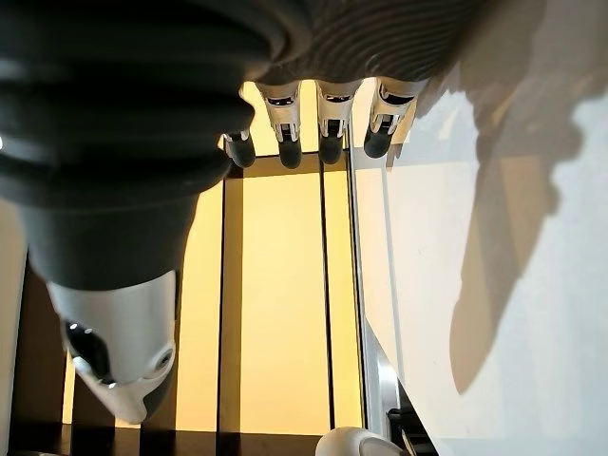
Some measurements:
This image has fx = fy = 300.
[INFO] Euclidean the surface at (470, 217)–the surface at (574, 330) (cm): 5.1
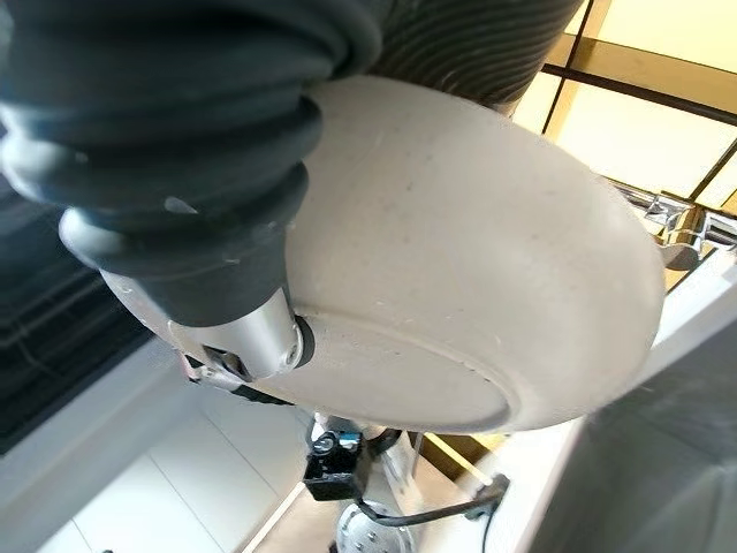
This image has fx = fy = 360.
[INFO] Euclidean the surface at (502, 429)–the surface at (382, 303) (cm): 10.6
